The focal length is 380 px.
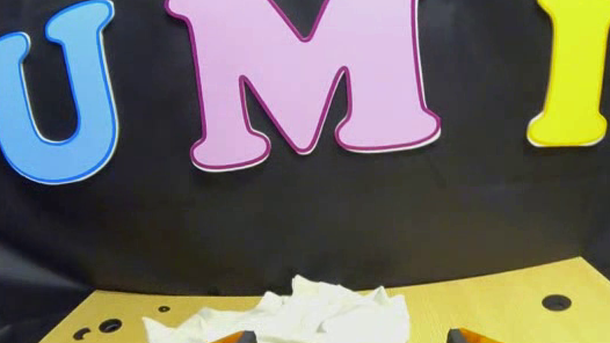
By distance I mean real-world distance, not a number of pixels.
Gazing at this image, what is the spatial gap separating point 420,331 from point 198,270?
418mm

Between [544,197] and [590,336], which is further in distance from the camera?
[544,197]

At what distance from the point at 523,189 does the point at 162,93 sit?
0.606 meters

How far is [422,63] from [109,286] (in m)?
0.781

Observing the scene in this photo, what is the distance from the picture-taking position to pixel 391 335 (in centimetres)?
52.2

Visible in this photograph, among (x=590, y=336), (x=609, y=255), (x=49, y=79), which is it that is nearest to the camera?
(x=590, y=336)

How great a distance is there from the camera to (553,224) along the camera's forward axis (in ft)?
1.887

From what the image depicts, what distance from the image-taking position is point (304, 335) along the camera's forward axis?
55.8 centimetres

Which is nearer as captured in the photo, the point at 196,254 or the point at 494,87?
the point at 494,87

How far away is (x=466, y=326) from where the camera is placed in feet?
1.740

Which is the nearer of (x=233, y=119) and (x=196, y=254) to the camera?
(x=233, y=119)

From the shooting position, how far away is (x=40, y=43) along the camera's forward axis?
1.543ft

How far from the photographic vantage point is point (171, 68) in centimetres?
50.2

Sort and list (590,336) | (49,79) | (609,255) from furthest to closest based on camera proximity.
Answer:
(609,255)
(49,79)
(590,336)

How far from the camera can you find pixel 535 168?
532mm

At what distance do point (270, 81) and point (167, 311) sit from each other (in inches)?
21.70

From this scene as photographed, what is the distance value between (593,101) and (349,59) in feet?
1.376

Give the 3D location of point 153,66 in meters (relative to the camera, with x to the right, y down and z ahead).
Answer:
(-0.227, -0.175, 0.501)

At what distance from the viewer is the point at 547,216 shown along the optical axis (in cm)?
57.0

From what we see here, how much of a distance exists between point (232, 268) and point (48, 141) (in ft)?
1.390

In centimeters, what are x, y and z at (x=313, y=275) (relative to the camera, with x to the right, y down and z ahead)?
(1.3, 21.2, 64.8)

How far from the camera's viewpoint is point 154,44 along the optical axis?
48.7cm

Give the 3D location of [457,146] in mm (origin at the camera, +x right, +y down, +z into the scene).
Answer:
(228, -43, 525)
